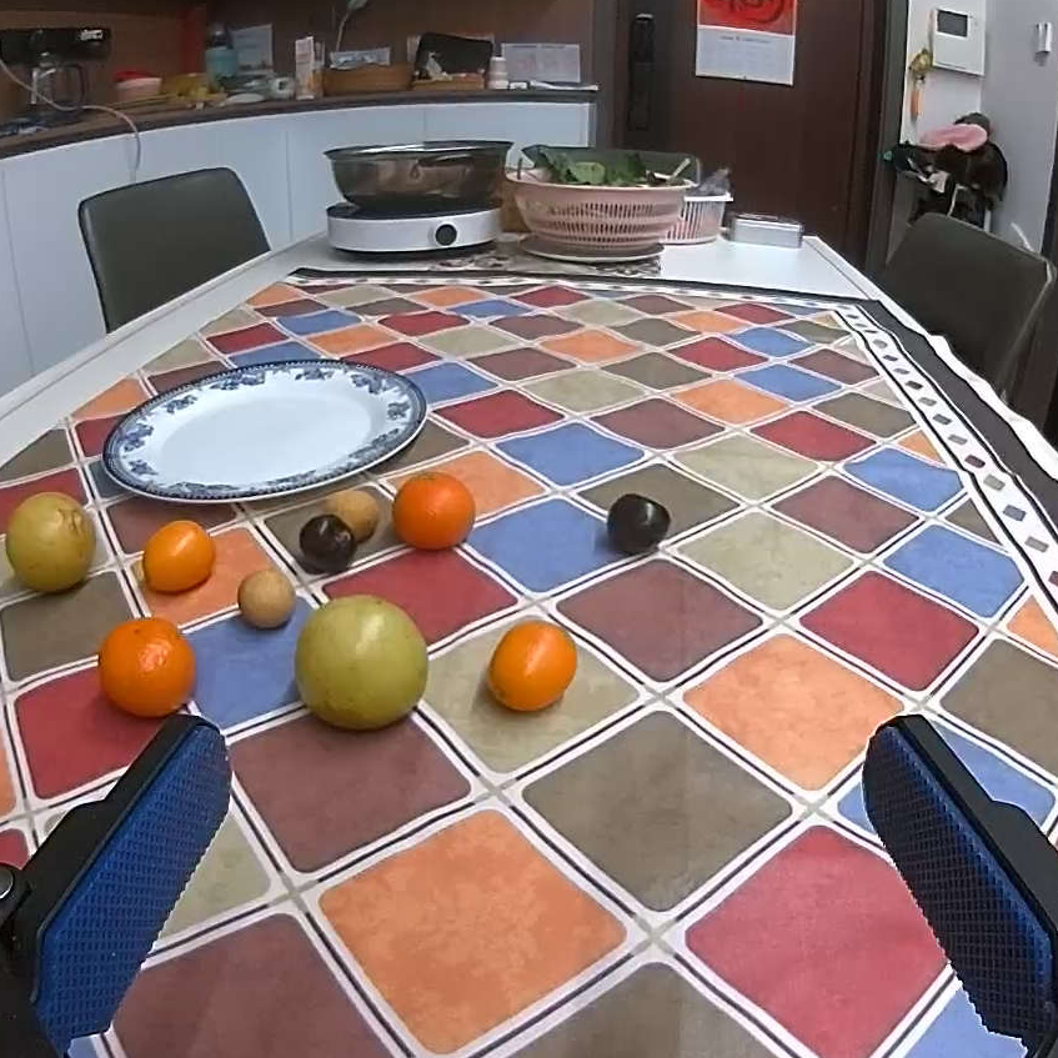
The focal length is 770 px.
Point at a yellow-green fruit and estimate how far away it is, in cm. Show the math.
Location: (359, 660)
Edges: (360, 596), (360, 728)
Apparent size = 728 − 596 = 132 px
Actual size ≈ 4.6 cm
Depth = focal length × actual size / apparent size = 770 × 4.6 / 132 = 26.8 cm
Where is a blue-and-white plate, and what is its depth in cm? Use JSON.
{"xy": [302, 424], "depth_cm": 49.6}
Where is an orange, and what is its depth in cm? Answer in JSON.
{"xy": [144, 660], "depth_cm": 24.9}
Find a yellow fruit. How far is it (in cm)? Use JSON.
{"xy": [261, 598], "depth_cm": 30.3}
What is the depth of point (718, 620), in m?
0.33
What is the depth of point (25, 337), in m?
1.10
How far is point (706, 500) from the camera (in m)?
0.42
